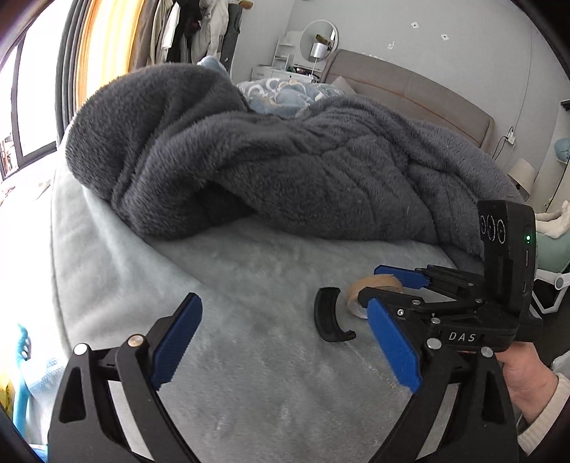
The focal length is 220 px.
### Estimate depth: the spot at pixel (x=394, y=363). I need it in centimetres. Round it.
7

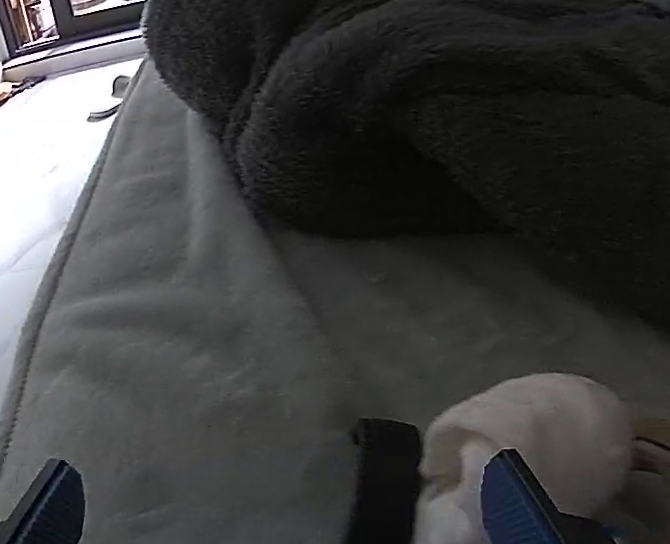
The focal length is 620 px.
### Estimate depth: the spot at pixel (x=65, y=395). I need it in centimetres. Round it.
24

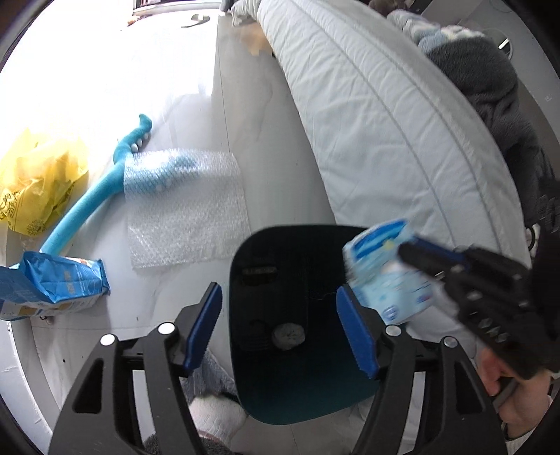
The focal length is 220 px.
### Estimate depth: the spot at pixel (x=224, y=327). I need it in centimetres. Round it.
43

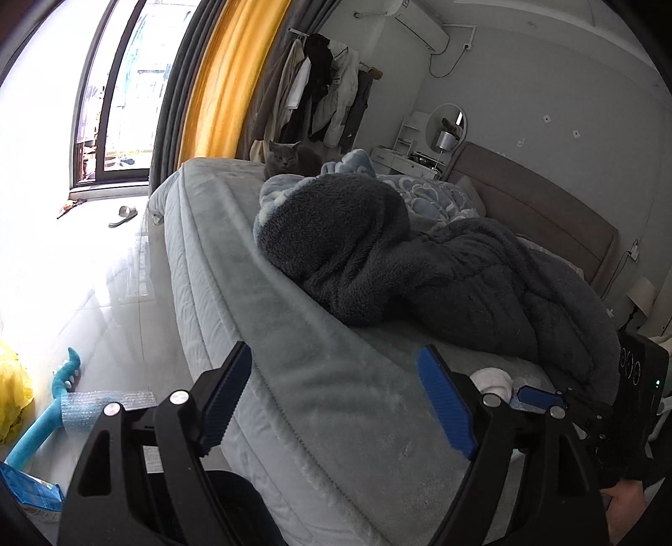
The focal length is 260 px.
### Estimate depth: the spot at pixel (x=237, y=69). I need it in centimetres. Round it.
120

